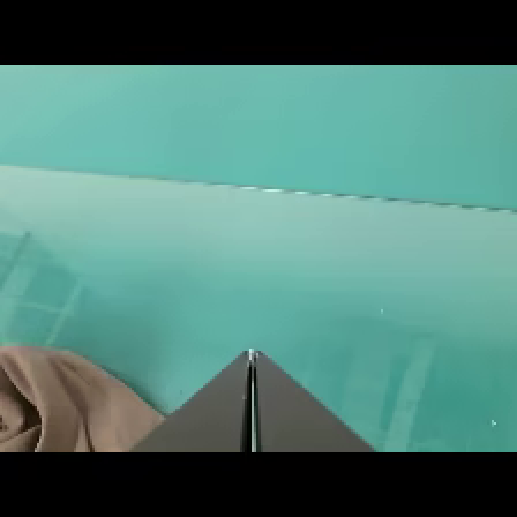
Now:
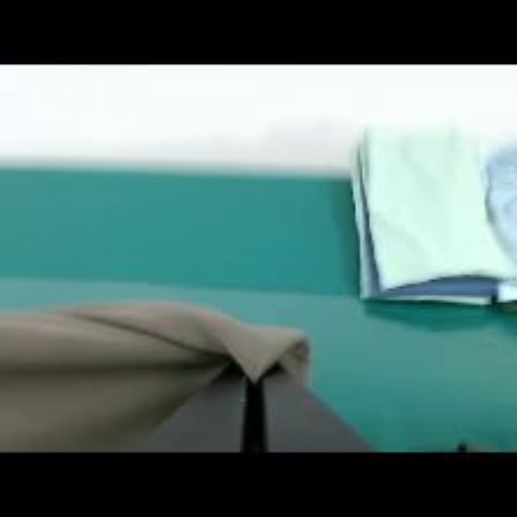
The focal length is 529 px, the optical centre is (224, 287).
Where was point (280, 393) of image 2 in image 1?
on the gripper
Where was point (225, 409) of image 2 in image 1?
on the gripper
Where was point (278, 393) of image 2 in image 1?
on the gripper
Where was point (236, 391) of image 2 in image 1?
on the gripper
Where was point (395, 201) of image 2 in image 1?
out of view
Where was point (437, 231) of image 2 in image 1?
out of view
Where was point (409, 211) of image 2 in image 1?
out of view
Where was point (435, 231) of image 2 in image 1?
out of view
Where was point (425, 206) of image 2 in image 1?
out of view
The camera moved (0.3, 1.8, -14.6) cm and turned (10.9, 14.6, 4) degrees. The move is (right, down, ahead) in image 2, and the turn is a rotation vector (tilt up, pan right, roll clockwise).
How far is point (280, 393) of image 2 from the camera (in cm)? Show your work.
Same point in image 1: it moves with the camera, so can't triangulate
Depth by eye ≈ 13.6 cm
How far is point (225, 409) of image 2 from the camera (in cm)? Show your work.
Same point in image 1: it moves with the camera, so can't triangulate
Depth by eye ≈ 12.3 cm
